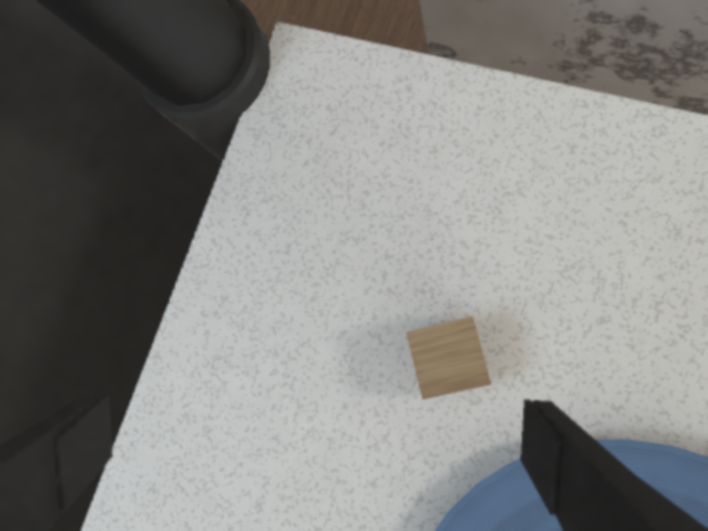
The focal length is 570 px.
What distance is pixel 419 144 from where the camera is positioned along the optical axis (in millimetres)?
344

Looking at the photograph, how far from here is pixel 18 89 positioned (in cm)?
44.4

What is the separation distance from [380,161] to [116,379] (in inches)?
19.48

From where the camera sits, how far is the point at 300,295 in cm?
34.4

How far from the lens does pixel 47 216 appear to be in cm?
50.9

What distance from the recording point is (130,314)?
66.9cm

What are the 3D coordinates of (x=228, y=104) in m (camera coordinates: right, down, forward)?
(-0.079, -0.102, 0.358)

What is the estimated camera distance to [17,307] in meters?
0.509

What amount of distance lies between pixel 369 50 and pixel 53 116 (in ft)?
0.957

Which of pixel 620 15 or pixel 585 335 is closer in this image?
pixel 585 335

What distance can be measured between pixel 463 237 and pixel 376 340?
0.258ft

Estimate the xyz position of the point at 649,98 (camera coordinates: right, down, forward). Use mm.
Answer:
(381, -215, 732)

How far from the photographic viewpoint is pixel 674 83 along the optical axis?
2.235 feet

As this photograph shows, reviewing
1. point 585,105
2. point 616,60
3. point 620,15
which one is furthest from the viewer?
point 616,60

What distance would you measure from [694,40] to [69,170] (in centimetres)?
63.9

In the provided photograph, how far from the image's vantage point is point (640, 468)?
10.90 inches

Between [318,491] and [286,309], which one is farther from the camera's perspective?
[286,309]

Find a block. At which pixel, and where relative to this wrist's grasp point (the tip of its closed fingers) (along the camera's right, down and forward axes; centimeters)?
(448, 358), offset (5.7, 0.9, 15.1)
